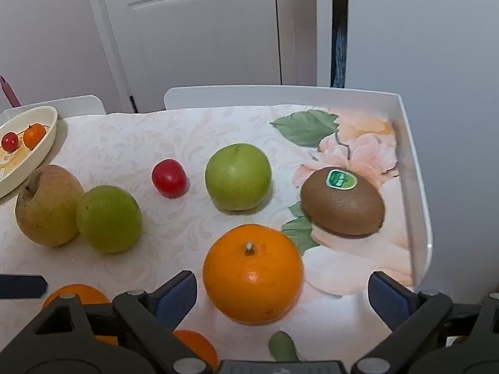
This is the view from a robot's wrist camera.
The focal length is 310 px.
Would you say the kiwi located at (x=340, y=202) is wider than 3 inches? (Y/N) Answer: N
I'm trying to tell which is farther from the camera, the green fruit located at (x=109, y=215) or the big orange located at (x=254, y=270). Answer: the green fruit
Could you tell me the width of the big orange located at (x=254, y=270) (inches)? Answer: 2.3 inches
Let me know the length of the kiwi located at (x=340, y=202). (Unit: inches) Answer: 2.5 inches
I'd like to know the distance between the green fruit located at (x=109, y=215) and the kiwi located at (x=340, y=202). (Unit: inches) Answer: 6.5 inches
